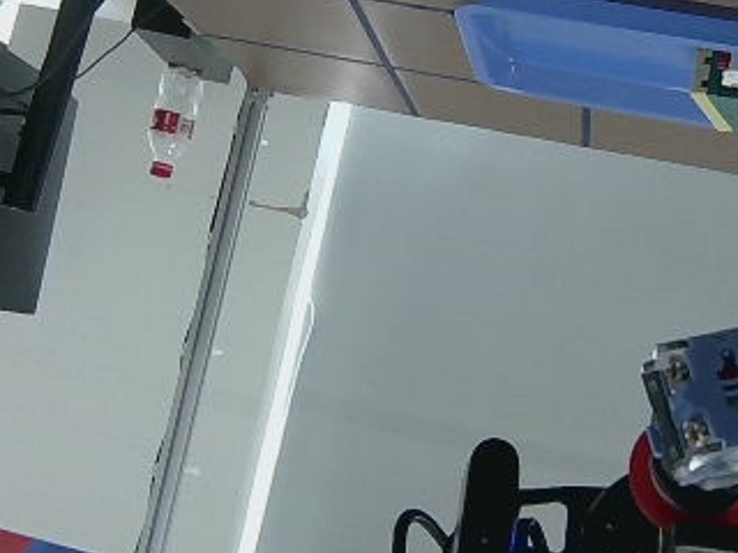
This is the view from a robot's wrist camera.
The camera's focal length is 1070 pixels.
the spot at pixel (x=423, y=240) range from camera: 2.607 metres
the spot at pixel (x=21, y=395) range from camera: 2.788 metres
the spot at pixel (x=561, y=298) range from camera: 2.520 metres
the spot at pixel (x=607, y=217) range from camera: 2.509 metres
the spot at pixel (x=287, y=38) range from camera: 1.238 metres
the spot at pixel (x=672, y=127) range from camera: 1.248 metres
